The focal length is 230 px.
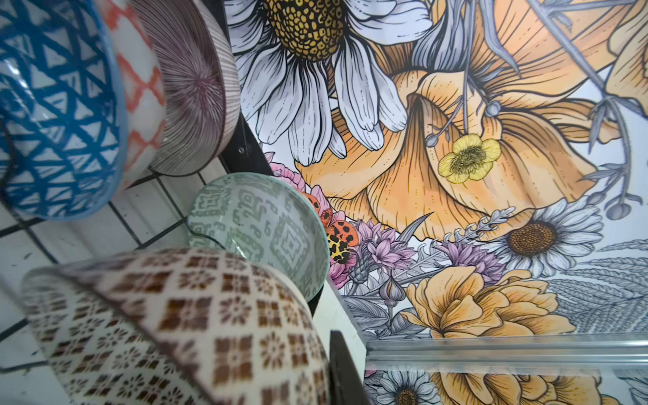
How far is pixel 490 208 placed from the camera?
30.3 cm

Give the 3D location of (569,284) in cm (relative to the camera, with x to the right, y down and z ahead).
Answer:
(36.3, 9.2, 32.6)

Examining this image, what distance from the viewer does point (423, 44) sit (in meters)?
0.24

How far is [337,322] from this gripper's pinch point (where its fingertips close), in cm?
32.1

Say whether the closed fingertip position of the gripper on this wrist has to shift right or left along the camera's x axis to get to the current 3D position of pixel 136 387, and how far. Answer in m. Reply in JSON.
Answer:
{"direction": "left", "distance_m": 0.084}

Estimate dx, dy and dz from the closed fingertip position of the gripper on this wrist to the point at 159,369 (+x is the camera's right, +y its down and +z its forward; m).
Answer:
(-0.077, 0.021, 0.018)

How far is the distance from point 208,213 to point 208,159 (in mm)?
57

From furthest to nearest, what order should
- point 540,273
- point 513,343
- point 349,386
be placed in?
point 513,343
point 540,273
point 349,386

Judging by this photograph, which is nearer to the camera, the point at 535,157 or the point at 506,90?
the point at 506,90

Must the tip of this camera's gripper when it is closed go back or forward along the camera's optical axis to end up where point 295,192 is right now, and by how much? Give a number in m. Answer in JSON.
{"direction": "forward", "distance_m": 0.062}

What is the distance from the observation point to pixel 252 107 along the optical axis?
1.061 ft

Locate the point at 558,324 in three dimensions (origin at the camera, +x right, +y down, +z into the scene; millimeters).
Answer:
(388, 163, 363)

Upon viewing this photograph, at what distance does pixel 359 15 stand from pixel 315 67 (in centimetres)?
6.6

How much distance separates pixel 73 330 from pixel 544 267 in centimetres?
48.1

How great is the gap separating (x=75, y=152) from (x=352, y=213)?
306 mm

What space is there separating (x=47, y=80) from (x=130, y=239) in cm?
9.5

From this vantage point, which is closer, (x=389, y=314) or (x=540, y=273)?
(x=540, y=273)

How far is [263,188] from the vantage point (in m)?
0.20

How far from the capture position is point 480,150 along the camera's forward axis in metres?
0.27

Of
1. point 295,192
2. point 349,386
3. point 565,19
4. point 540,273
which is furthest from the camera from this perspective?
point 540,273

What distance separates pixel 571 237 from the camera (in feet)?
0.97

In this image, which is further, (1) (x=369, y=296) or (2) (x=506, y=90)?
(1) (x=369, y=296)

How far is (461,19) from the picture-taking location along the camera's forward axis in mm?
222

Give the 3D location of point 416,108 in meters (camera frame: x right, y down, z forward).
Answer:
(0.117, -0.117, 0.269)

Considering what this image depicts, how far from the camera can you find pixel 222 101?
13.0 centimetres

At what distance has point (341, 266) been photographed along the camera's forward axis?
0.43 metres

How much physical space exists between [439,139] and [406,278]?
0.743 feet
